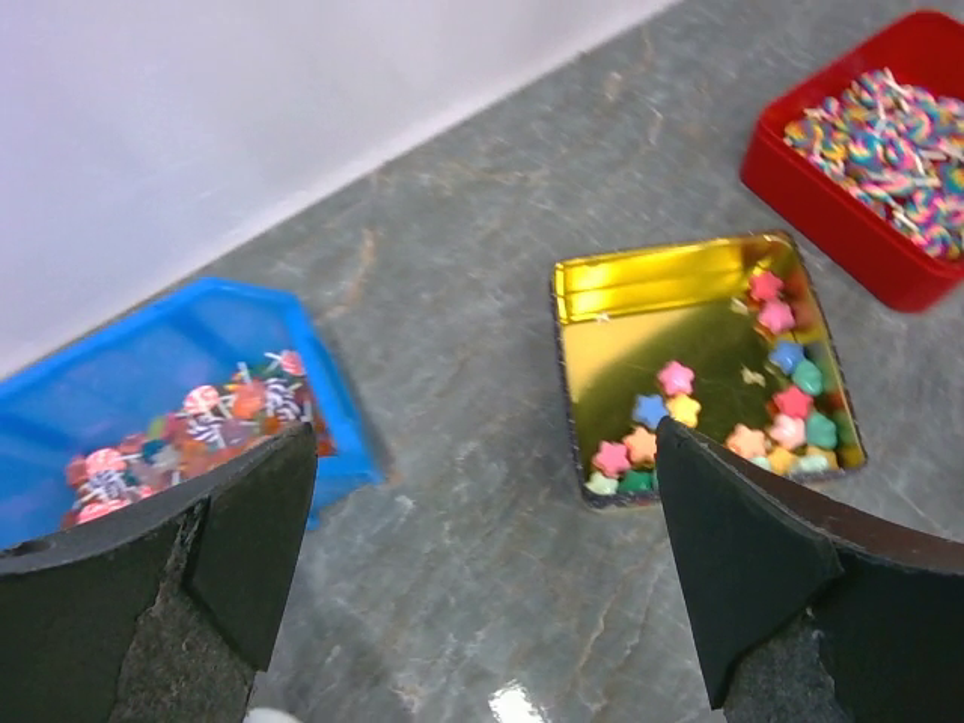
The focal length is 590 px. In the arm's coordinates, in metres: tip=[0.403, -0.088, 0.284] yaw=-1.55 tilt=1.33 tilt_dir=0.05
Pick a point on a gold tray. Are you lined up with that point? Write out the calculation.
Gold tray: pixel (637, 309)
Spot straight below the gripper: (555, 566)
Error right in the picture: about 0.073 m
Error up in the picture: about 0.180 m
Picture right, in the arm's axes = (cos(yaw), sin(yaw)) = (cos(-1.55), sin(-1.55)) = (0.021, -1.000)
Picture up, in the arm's axes = (-sin(yaw), cos(yaw)) = (1.000, 0.021)
Move = error right * picture right + error up * picture up = 0.073 * (0.021, -1.000) + 0.180 * (1.000, 0.021) = (0.182, -0.069) m
Goal = tip + move = (0.403, -0.088) + (0.182, -0.069) = (0.585, -0.157) m
Distance to move = sqrt(0.182^2 + (-0.069)^2) = 0.195 m
Lined up (within 0.02 m)? 0.195 >= 0.02, so no
